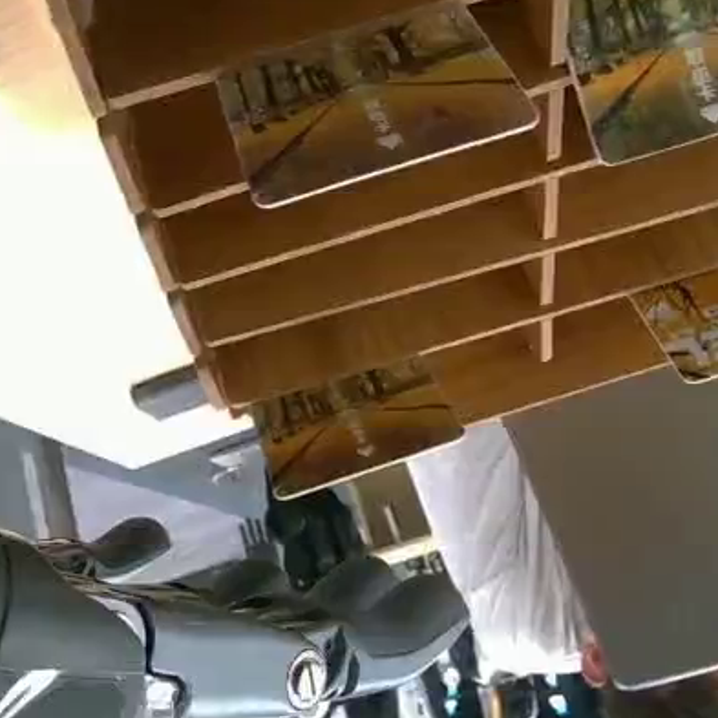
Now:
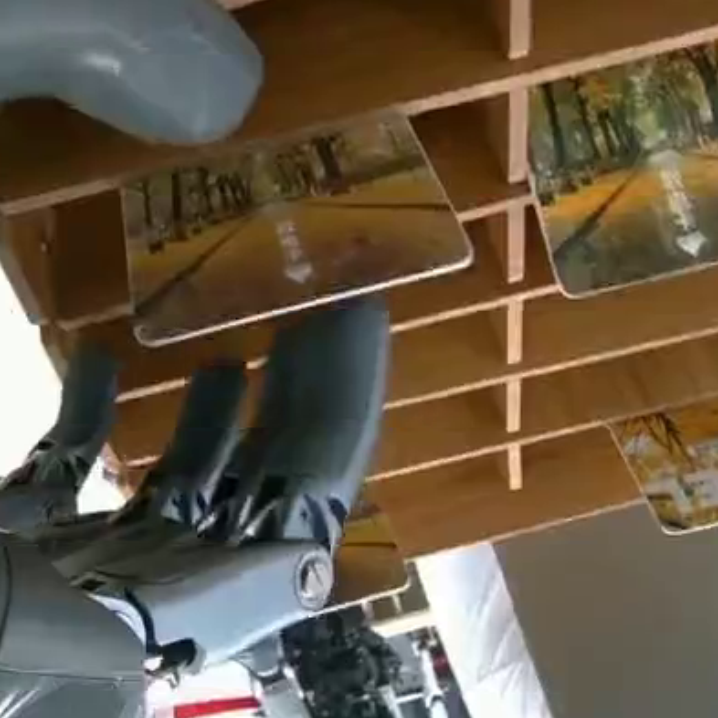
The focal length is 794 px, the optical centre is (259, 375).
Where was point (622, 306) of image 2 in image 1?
[643, 183]
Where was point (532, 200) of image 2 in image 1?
[572, 80]
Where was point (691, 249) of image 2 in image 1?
[712, 117]
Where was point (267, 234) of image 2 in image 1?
[356, 111]
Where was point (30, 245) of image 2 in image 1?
[126, 144]
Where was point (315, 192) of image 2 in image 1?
[393, 75]
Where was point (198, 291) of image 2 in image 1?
[303, 160]
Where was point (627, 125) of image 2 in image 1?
[654, 9]
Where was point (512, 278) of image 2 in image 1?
[551, 156]
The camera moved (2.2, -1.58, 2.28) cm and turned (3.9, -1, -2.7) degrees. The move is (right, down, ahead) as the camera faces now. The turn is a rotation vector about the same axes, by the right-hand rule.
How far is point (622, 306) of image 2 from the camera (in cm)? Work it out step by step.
In image 1: (643, 183)
Lens distortion: small
Corrected for the turn = (643, 183) rotated by (-3.9, 1, 2.7) degrees = (662, 256)
Shift in y = 256 - 306 = -50 px
Pixels from centre = 256 - 375 = -119 px
Depth = (focal length * move down - pixels from centre * move ahead) / shift = (794 * (-1.58) - (-119) * 2.28) / (-50) = (-1254.52 - (-271.32)) / (-50) = -983.2 / (-50) = 19.7 cm
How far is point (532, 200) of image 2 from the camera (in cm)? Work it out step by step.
In image 1: (572, 80)
Lens distortion: small
Corrected for the turn = (572, 80) rotated by (-3.9, 1, 2.7) degrees = (593, 153)
Shift in x = 593 - 532 = 61 px
Pixels from centre = 593 - 259 = 334 px
Depth = (focal length * move right - pixels from centre * move ahead) / shift = (794 * 2.2 - 334 * 2.28) / 61 = (1746.8 - 761.52) / 61 = 985.28 / 61 = 16.2 cm
